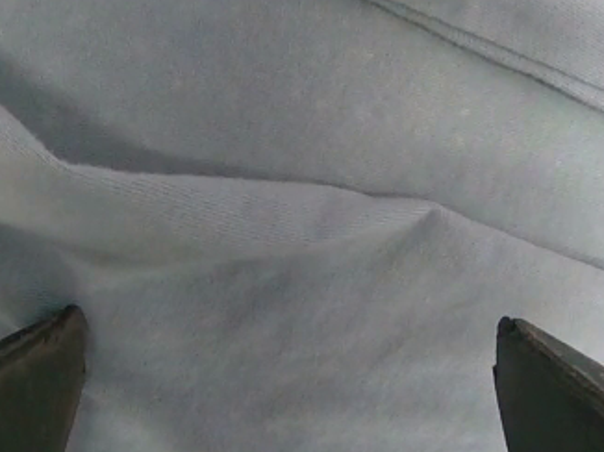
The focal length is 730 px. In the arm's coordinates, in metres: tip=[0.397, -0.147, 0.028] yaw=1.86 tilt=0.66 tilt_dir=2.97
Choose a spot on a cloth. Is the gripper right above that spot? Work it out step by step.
Cloth: at (310, 86)
Where the gripper would land: (264, 300)
Gap right in the image ≈ 0.010 m
Gap up in the image ≈ 0.047 m
Image right, in the arm's axes = (cos(yaw), sin(yaw)) = (cos(1.86), sin(1.86)) = (-0.285, 0.958)
Image up, in the arm's axes = (-sin(yaw), cos(yaw)) = (-0.958, -0.285)
Move = gap right × image right + gap up × image up = 0.010 × (-0.285, 0.958) + 0.047 × (-0.958, -0.285) = (-0.048, -0.004) m
Target = tip + move = (0.397, -0.147) + (-0.048, -0.004) = (0.349, -0.151) m
Length of the move = √((-0.048)² + (-0.004)²) = 0.048 m
Lined up (within 0.02 m)? 0.048 ≥ 0.02, so no
